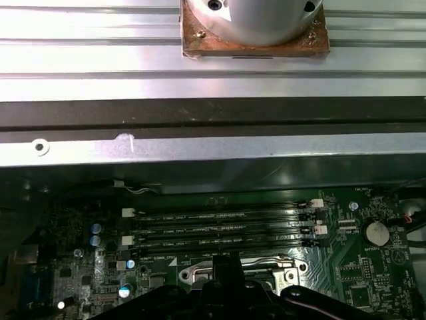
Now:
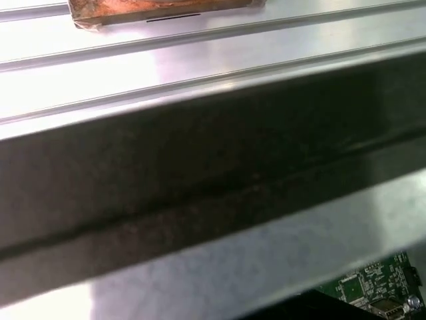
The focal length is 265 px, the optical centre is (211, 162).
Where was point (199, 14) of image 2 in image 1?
[272, 58]
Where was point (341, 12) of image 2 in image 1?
[388, 71]
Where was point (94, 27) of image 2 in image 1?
[196, 56]
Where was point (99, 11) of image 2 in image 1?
[201, 46]
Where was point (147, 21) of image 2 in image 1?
[233, 57]
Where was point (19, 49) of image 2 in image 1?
[143, 64]
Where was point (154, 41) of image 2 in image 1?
[235, 72]
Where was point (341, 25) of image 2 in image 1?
[387, 82]
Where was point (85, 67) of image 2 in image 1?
[183, 82]
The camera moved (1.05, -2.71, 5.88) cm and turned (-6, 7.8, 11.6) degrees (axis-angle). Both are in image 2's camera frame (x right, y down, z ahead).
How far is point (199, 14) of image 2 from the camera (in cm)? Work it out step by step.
In image 1: (272, 58)
Lens distortion: small
Without the rotation = (272, 58) rotated by (6, -7.8, -11.6) degrees = (212, 20)
Parallax in x = 212 - 199 = 13 px
Pixels from centre = 212 - 211 = 1 px
Depth = (focal length * move right - pixels from centre * move ahead) / parallax = (265 * 1.05 - 1 * 5.88) / 13 = (278.25 - 5.88) / 13 = 272.37 / 13 = 21.0 cm
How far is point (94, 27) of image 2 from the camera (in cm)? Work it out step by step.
In image 1: (196, 56)
Lens distortion: small
Without the rotation = (196, 56) rotated by (6, -7.8, -11.6) degrees = (132, 29)
Parallax in x = 132 - 94 = 38 px
Pixels from centre = 132 - 211 = -79 px
Depth = (focal length * move right - pixels from centre * move ahead) / parallax = (265 * 1.05 - (-79) * 5.88) / 38 = (278.25 - (-464.52)) / 38 = 742.77 / 38 = 19.5 cm
